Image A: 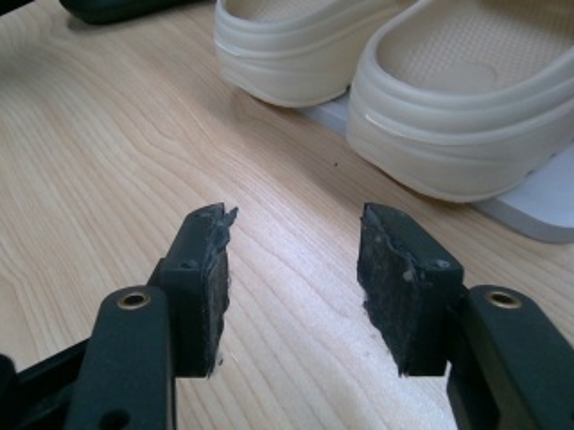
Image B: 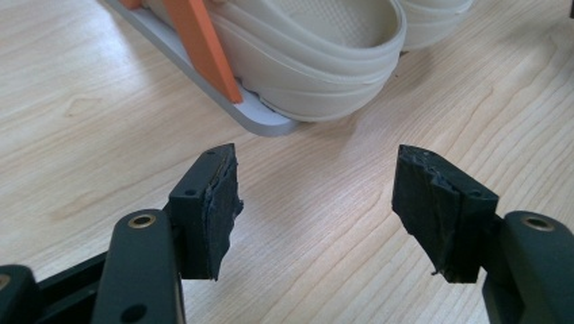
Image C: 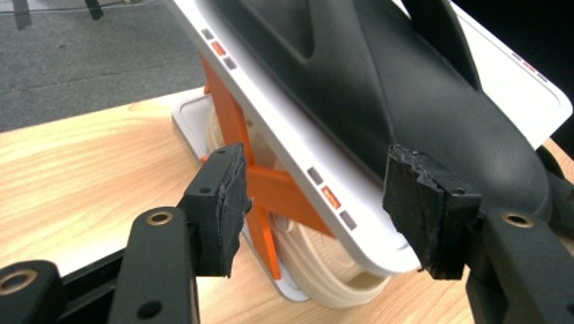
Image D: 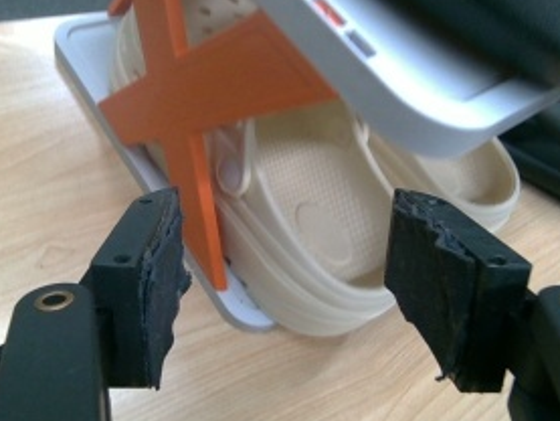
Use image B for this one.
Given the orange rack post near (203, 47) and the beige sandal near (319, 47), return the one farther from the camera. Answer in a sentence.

The more distant is the orange rack post.

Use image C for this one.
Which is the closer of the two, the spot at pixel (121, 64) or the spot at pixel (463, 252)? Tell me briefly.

The spot at pixel (463, 252), it seems.

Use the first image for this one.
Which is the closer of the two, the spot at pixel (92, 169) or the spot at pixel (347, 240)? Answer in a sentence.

Pretty sure it's the spot at pixel (347, 240).

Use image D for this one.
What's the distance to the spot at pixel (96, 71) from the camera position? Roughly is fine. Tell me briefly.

29 centimetres from the camera.

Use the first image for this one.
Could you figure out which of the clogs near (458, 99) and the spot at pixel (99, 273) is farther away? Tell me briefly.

the spot at pixel (99, 273)

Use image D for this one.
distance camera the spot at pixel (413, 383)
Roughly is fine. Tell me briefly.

Close to 26 centimetres.

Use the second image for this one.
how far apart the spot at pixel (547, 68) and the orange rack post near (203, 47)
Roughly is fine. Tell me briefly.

About 32 centimetres, straight-line.

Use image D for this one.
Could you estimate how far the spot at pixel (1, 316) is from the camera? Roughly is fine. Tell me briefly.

Looks like 20 centimetres.

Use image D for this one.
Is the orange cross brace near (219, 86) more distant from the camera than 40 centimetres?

No

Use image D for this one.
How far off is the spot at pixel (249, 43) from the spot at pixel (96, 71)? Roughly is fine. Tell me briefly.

Estimated: 19 centimetres.

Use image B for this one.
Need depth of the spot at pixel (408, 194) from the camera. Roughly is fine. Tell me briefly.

Depth: 9 centimetres.

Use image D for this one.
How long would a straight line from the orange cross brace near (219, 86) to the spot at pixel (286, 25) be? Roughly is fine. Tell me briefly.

About 5 centimetres, straight-line.

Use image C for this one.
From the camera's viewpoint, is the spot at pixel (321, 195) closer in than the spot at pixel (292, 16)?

Yes

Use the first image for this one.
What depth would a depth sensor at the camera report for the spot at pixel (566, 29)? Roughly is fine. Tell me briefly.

Depth: 20 centimetres.

